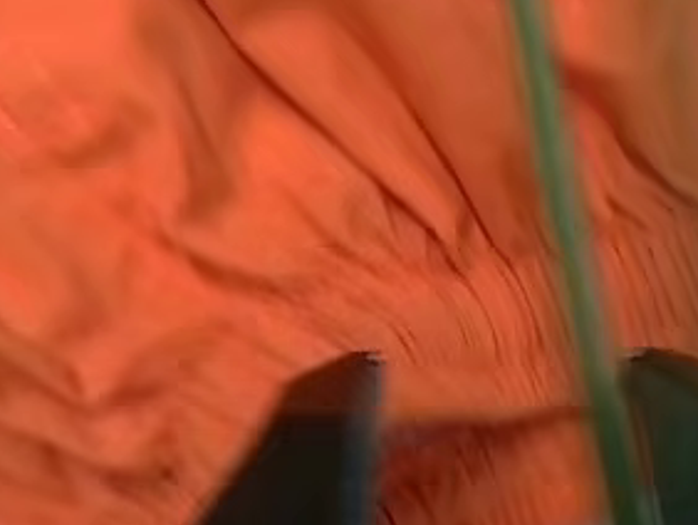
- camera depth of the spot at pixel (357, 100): 0.12 m
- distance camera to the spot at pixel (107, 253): 0.12 m
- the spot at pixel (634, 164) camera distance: 0.11 m
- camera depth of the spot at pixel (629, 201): 0.11 m
